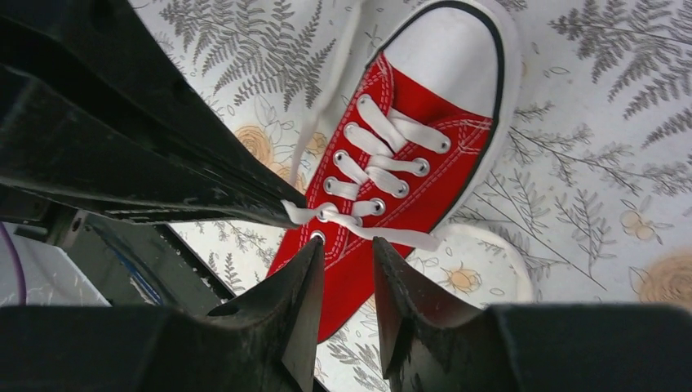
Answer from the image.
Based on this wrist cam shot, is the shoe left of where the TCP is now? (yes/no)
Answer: No
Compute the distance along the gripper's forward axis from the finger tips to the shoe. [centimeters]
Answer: Approx. 5.9 centimeters.
